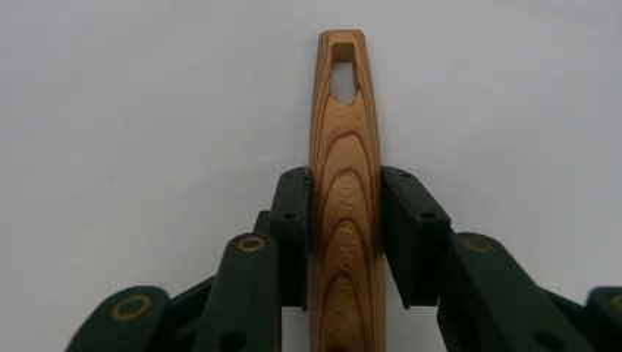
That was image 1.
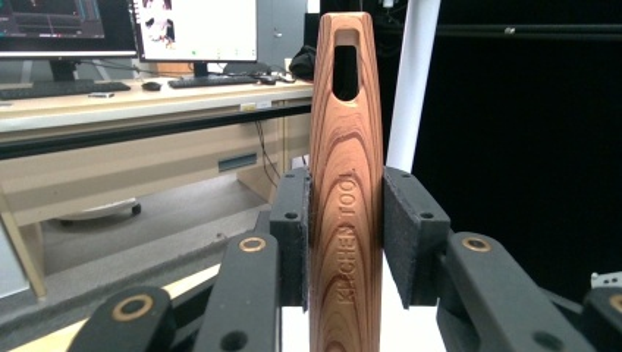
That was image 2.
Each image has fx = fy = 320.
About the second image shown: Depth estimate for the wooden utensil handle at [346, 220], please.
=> 105 mm
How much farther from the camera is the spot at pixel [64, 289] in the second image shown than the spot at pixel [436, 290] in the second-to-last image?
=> 1186 mm
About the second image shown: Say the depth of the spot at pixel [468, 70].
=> 1100 mm
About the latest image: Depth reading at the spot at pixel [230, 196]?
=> 1996 mm
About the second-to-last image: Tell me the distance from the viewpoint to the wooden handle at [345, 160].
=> 88 mm
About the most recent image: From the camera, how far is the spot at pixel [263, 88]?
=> 1549 mm
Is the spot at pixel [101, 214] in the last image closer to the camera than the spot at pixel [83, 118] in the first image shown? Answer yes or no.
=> no
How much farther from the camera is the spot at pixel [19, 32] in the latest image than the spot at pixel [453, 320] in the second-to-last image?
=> 1172 mm
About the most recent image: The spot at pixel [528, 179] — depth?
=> 999 mm
